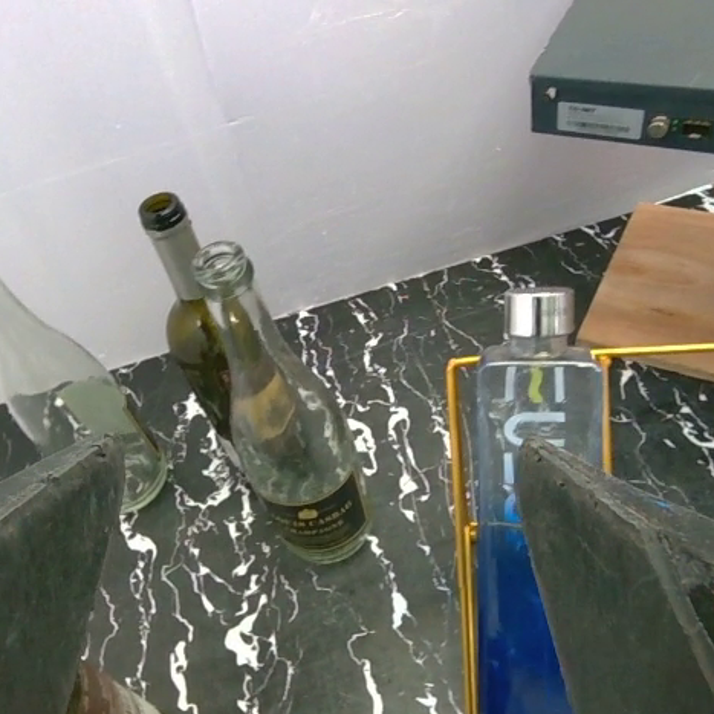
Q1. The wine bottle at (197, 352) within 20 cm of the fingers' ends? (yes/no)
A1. no

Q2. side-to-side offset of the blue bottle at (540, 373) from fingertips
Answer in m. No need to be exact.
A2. right: 0.11 m

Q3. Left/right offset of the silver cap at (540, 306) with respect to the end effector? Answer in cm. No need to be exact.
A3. right: 11 cm

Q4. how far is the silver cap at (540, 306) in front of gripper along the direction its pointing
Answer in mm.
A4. approx. 150 mm

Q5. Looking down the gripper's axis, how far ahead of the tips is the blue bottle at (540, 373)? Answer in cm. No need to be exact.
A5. approx. 13 cm

